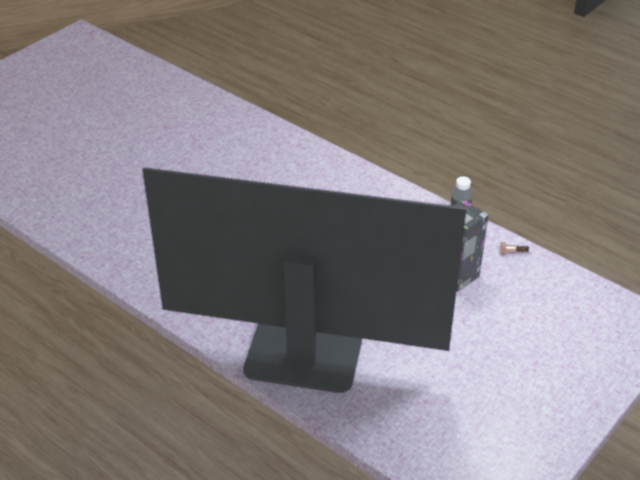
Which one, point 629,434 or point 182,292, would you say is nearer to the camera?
point 182,292

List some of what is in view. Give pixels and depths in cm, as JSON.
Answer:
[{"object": "bolt", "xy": [512, 248], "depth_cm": 231.5}]

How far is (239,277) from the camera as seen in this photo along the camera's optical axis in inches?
78.18

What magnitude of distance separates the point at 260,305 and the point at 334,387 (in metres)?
0.214

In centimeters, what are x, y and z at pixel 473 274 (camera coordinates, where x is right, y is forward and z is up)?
(33.0, 224.5, -7.4)

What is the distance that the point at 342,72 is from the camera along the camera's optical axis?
13.526 feet

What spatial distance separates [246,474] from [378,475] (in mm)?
876

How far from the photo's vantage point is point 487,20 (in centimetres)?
442.3

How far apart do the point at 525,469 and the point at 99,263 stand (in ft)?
3.346

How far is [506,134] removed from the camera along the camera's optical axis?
3.813 m

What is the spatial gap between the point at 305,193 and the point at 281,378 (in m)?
0.423

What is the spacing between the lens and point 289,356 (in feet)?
6.783

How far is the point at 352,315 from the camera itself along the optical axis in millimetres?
1994

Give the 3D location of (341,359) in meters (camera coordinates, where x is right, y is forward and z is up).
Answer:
(0.043, 2.082, -0.238)

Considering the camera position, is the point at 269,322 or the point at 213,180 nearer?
the point at 213,180

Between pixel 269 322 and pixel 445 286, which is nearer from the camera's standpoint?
pixel 445 286

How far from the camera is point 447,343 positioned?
199.3 centimetres

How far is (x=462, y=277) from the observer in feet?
7.268
